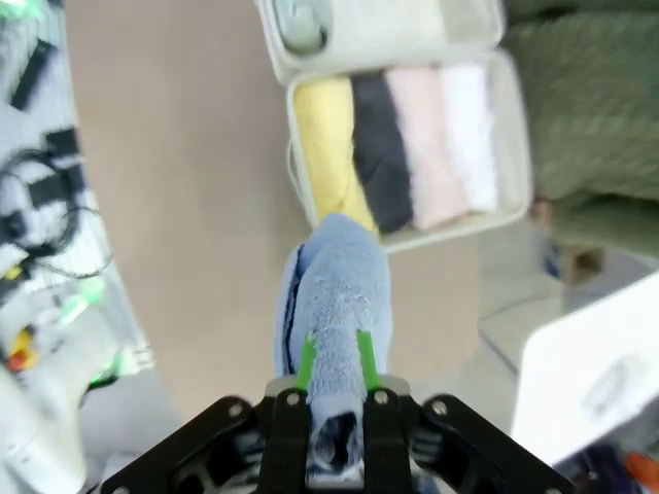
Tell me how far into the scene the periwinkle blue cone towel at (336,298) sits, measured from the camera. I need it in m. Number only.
0.155
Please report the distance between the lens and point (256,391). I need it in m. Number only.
0.642
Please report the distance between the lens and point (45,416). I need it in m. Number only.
0.410
